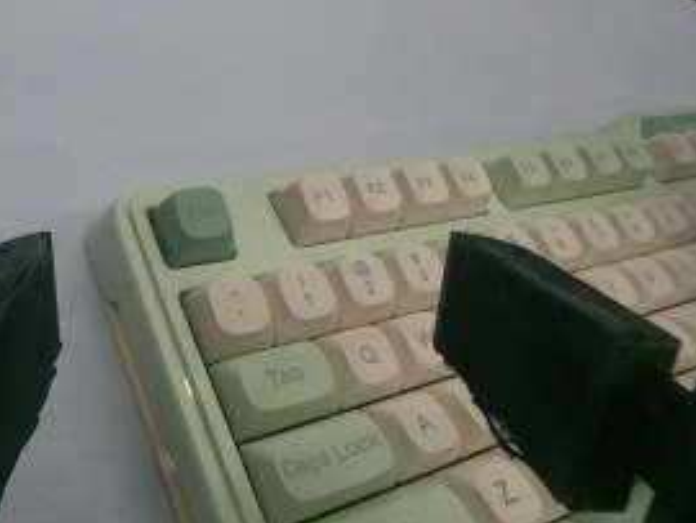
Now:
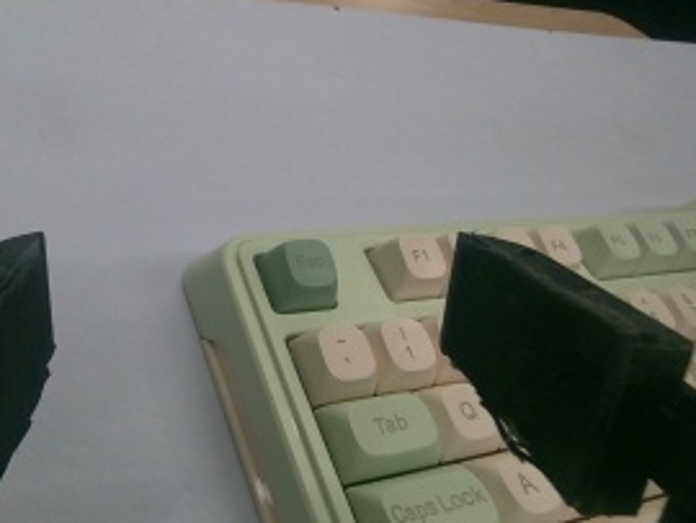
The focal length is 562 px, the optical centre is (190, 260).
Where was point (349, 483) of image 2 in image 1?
[243, 440]
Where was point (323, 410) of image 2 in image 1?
[217, 367]
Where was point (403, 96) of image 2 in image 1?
[325, 31]
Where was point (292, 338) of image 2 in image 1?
[185, 294]
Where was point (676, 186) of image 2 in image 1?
[598, 110]
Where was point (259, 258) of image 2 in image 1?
[151, 212]
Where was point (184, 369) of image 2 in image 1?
[85, 334]
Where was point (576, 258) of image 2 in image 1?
[486, 189]
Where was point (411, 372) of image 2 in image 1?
[309, 320]
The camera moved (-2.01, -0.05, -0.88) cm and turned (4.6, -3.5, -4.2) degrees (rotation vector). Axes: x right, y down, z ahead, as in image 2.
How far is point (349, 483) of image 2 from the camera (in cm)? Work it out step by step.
Same point in image 1: (243, 440)
Lens distortion: small
Without the rotation = (243, 440) rotated by (-4.6, 3.5, 4.2) degrees = (264, 498)
Shift in x = 264 − 349 = -85 px
Pixels from centre = 264 − 190 = 74 px
Depth = (focal length × move right − pixels from centre × move ahead) ÷ shift = (562 × (-2.01) − 74 × (-0.88)) ÷ (-85) = (-1129.62 − (-65.12)) ÷ (-85) = -1064.5 ÷ (-85) = 12.5 cm
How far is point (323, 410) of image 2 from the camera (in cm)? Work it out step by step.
Same point in image 1: (217, 367)
Lens distortion: small
Without the rotation = (217, 367) rotated by (-4.6, 3.5, 4.2) degrees = (243, 418)
Shift in x = 243 − 323 = -80 px
Pixels from centre = 243 − 190 = 53 px
Depth = (focal length × move right − pixels from centre × move ahead) ÷ shift = (562 × (-2.01) − 53 × (-0.88)) ÷ (-80) = (-1129.62 − (-46.64)) ÷ (-80) = -1082.98 ÷ (-80) = 13.5 cm
